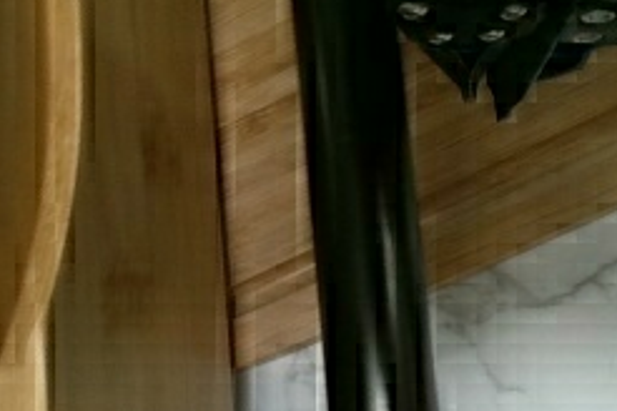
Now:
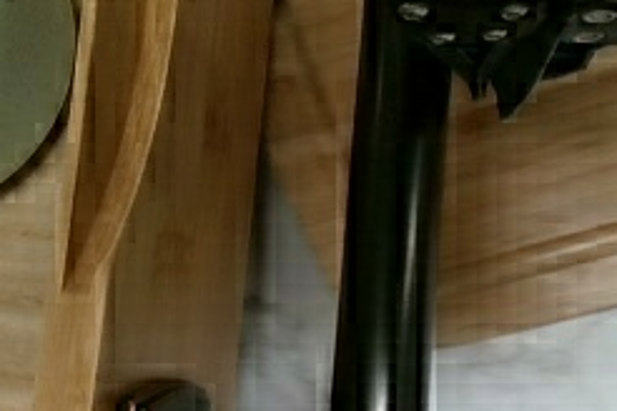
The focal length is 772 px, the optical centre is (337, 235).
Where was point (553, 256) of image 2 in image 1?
hidden
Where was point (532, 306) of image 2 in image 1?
hidden
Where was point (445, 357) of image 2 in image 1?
[265, 372]
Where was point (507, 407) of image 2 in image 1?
out of view
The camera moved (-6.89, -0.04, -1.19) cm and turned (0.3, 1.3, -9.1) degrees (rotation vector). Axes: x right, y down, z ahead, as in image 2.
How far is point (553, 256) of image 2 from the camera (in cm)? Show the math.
In image 1: hidden, so can't triangulate
Depth by eye ≈ 23.8 cm
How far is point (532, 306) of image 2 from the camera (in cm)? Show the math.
In image 1: hidden, so can't triangulate
Depth by eye ≈ 23.9 cm
